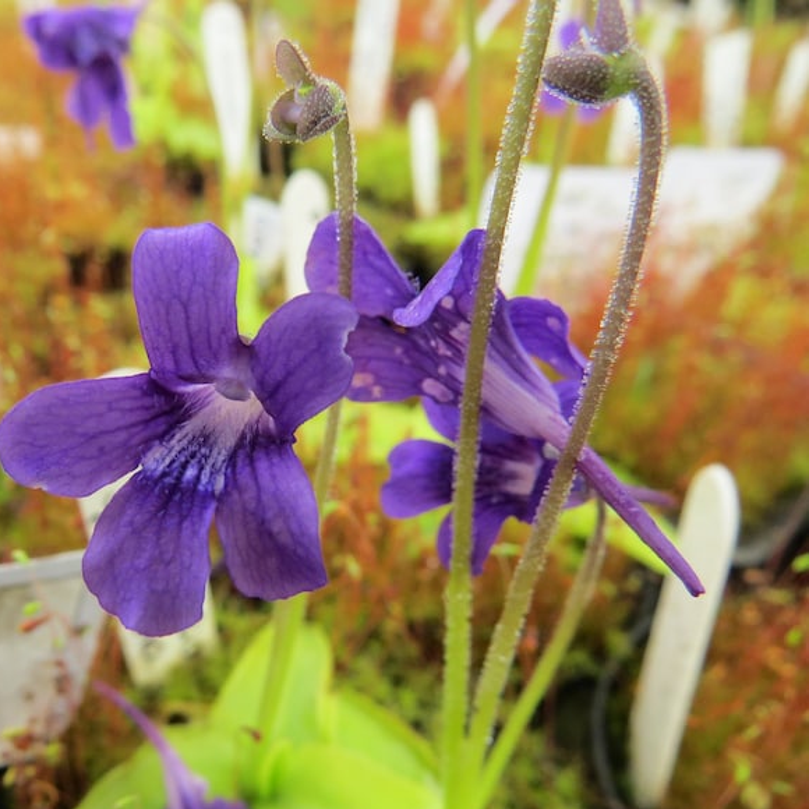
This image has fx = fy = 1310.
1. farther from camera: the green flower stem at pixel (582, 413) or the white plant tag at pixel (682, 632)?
the white plant tag
